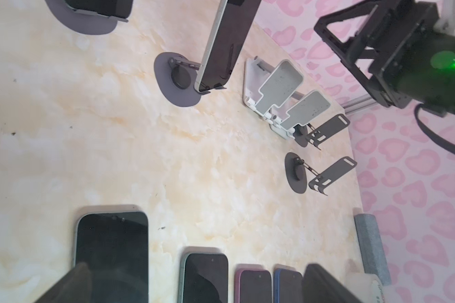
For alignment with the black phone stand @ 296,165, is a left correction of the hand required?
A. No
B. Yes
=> A
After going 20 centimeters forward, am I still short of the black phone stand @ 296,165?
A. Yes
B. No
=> A
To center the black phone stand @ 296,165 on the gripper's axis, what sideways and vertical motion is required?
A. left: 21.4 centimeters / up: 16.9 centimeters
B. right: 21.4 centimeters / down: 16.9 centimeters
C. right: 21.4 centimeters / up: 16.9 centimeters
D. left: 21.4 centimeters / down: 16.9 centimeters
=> B
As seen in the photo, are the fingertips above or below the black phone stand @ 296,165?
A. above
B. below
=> B
